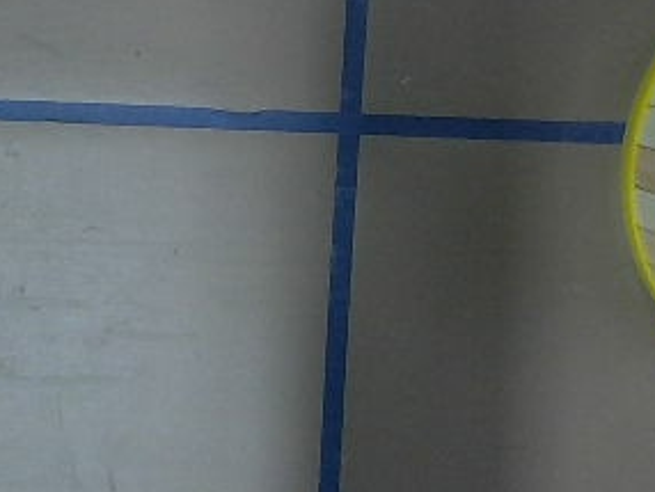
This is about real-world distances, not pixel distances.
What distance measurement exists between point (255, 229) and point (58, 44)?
12.8 centimetres

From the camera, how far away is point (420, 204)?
1.674 feet

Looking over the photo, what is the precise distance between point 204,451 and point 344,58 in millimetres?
202

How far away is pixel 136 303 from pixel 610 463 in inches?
9.46

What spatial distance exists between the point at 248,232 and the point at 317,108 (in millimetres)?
67

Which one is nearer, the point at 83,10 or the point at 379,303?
the point at 83,10

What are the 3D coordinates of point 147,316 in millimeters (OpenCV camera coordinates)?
(-87, 35, 509)

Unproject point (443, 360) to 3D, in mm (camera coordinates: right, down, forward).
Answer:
(54, 54, 524)

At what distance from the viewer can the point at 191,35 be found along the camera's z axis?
1.597 ft

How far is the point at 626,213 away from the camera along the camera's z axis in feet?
1.69

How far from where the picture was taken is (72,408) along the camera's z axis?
51.3cm

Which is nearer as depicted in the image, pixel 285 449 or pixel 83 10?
pixel 83 10

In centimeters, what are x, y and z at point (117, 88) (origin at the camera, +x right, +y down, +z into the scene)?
(-9.8, -7.4, 48.8)

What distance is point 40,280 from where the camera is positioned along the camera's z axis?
50.1 cm

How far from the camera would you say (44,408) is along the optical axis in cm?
51.2

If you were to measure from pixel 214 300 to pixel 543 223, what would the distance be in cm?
16.0

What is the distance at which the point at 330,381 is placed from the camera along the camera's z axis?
0.52 metres

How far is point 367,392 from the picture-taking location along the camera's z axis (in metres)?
0.52

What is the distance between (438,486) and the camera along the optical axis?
53.5cm
